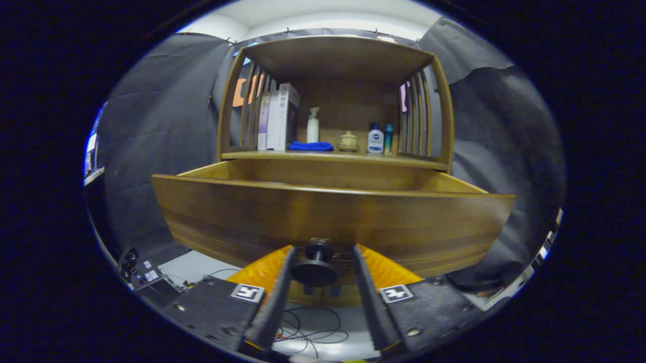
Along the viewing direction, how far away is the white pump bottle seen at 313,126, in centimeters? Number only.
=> 59.7
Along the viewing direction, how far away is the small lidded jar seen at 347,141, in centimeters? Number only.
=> 57.6
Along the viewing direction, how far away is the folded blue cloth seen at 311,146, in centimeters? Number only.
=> 52.3
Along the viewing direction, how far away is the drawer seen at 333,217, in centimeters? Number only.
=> 13.5
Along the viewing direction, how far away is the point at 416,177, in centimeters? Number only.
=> 38.6
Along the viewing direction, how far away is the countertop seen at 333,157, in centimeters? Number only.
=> 32.2
